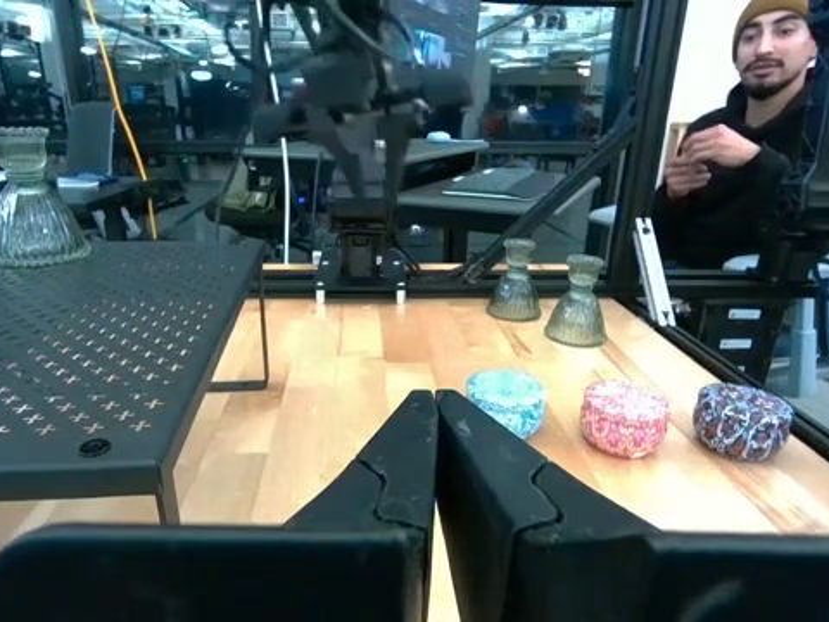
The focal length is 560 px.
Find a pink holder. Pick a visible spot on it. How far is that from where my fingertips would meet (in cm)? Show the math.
Where the fingertips would meet: pixel (430, 414), depth ≈ 11.0 cm
Pink holder: pixel (624, 408), depth ≈ 41.6 cm
Ahead = object depth - fingertip depth = 41.6 - 11.0 = 30.6 cm
Right of the fingertips ≈ 17.4 cm
Down from the fingertips ≈ 4.9 cm
Distance = √(ahead² + right² + down²) = √(30.6² + 17.4² + 4.9²) = 35.5 cm
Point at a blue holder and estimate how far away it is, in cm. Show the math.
Pixel: (505, 391)
Opposite edges: (480, 372), (542, 419)
Apparent span = √((542 - 480)² + (419 - 372)²) = 78 px
Physical span ≈ 6.3 cm
Depth = focal length × physical span / apparent span = 560 × 6.3 / 78 = 45.2 cm
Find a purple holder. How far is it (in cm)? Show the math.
Pixel: (740, 417)
Opposite edges: (733, 456), (750, 387)
Apparent span = √((750 - 733)² + (456 - 387)²) = 71 px
Physical span ≈ 5.5 cm
Depth = focal length × physical span / apparent span = 560 × 5.5 / 71 = 43.4 cm
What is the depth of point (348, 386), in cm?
52.4
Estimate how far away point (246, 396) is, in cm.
50.3
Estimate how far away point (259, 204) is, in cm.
159.8
